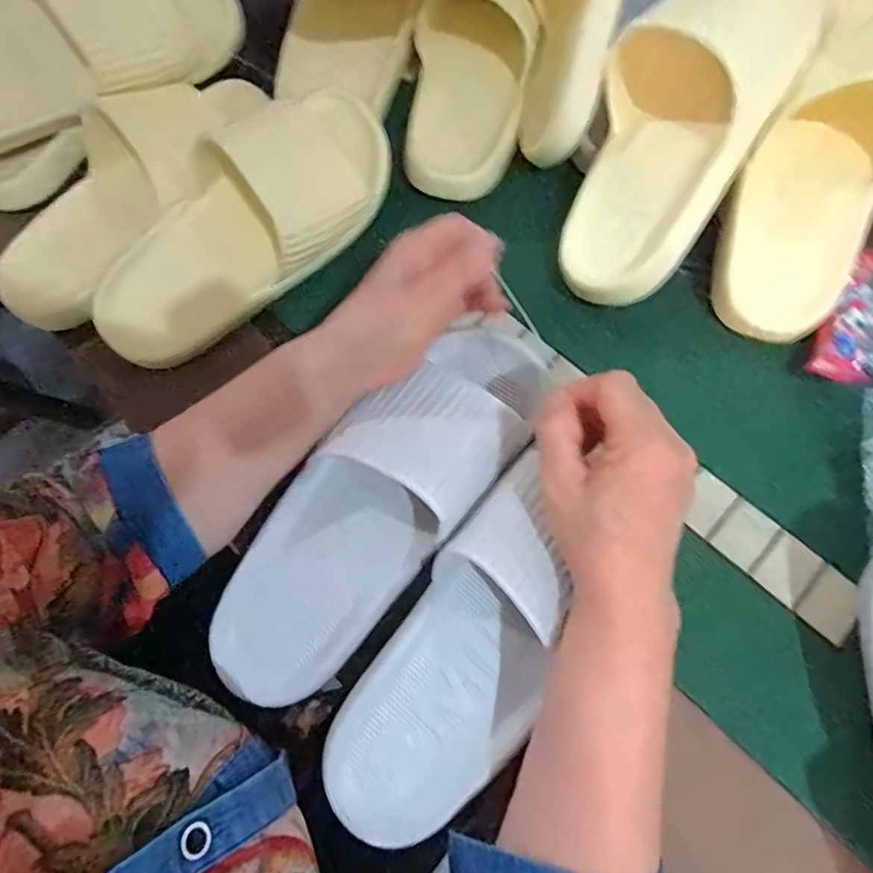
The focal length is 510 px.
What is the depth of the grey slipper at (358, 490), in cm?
31.6
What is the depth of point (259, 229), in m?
0.315
